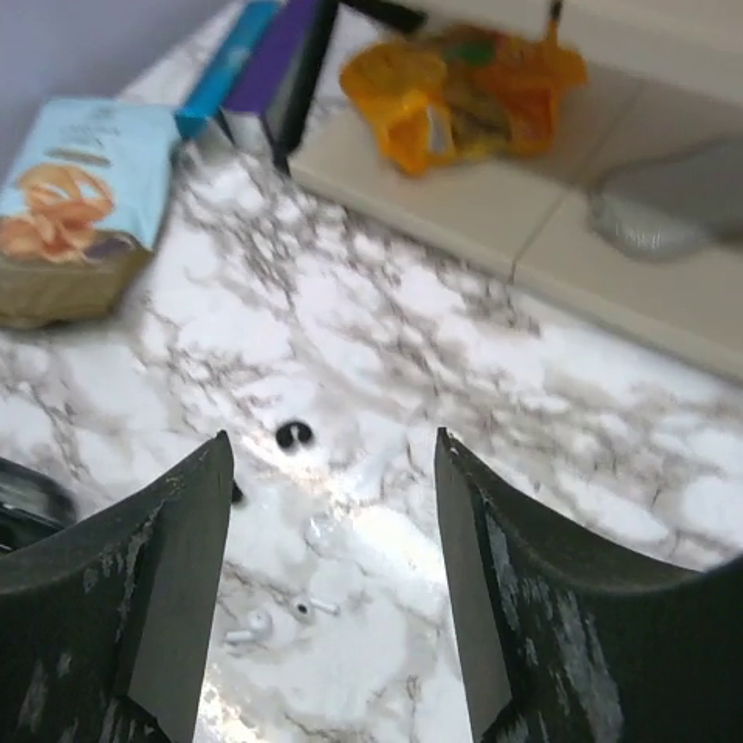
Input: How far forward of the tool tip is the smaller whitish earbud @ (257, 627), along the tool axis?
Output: Approximately 47 millimeters.
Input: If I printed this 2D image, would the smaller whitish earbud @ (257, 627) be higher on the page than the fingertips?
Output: No.
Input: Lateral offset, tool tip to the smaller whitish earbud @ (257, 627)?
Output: Close to 58 millimeters left.
